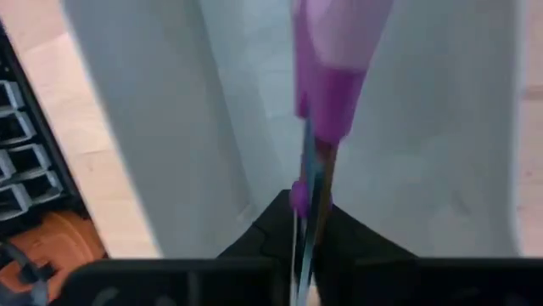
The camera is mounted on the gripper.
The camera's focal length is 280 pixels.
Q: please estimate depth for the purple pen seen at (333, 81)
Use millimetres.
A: 59 millimetres
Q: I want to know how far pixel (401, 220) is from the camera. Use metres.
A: 0.16 metres
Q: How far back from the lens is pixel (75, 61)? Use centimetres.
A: 20 centimetres
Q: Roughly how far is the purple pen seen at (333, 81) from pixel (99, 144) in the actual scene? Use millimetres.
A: 223 millimetres
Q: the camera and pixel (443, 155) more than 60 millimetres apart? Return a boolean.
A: true
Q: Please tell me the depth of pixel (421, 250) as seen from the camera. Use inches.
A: 6 inches
